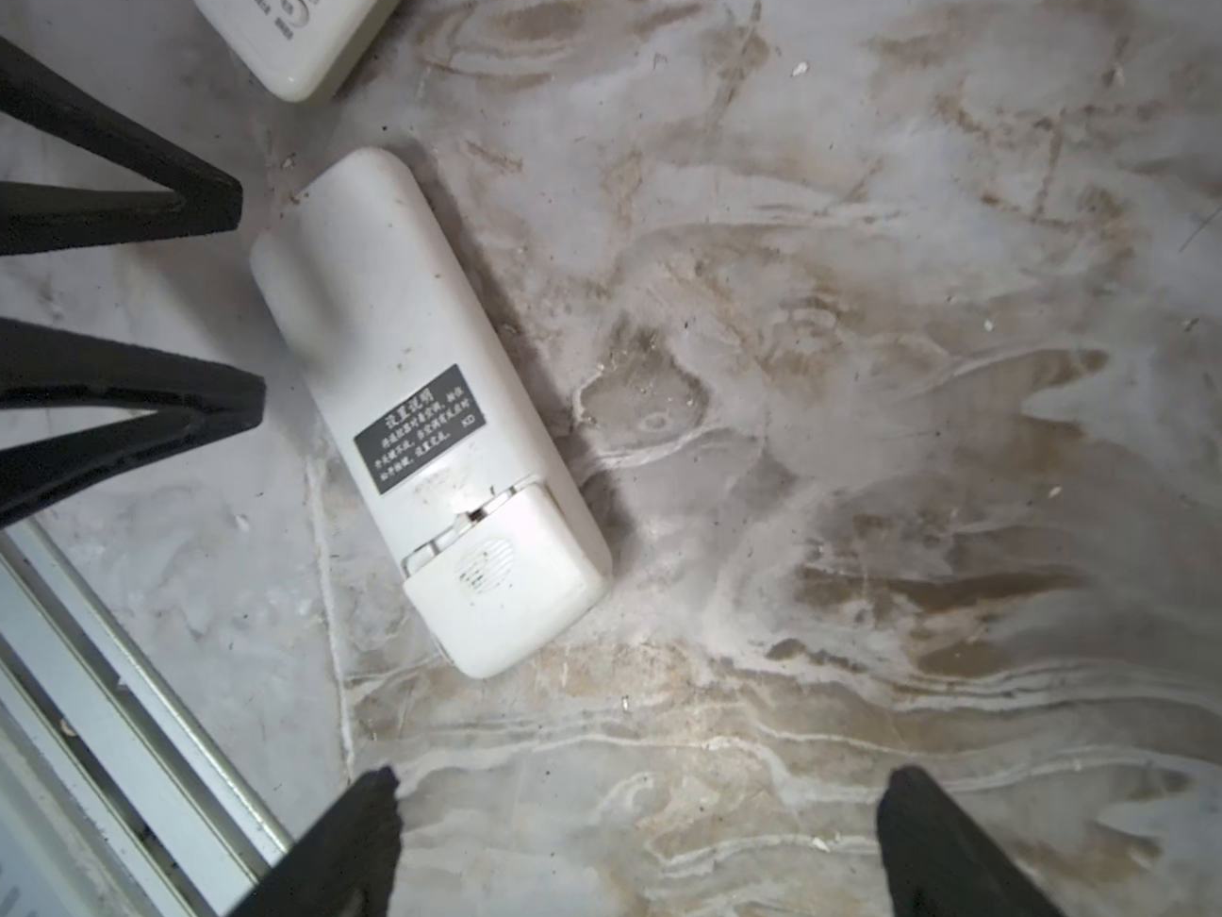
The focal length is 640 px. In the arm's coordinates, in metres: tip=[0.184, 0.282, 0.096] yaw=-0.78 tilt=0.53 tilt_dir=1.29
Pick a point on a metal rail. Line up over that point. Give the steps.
Metal rail: at (74, 694)
Spot straight below the gripper: (714, 638)
Offset right in the picture ≈ -0.229 m
Offset up in the picture ≈ -0.034 m
Picture right, in the arm's axes = (cos(yaw), sin(yaw)) = (cos(-0.78), sin(-0.78)) = (0.711, -0.703)
Picture up, in the arm's axes = (-sin(yaw), cos(yaw)) = (0.703, 0.711)
Move = offset right × picture right + offset up × picture up = -0.229 × (0.711, -0.703) + (-0.034) × (0.703, 0.711) = (-0.187, 0.137) m
Target = tip + move = (0.184, 0.282) + (-0.187, 0.137) = (-0.003, 0.419) m
Distance to move = √((-0.187)² + 0.137²) = 0.232 m
Lined up before moving (within 0.02 m)? 0.232 ≥ 0.02, so no
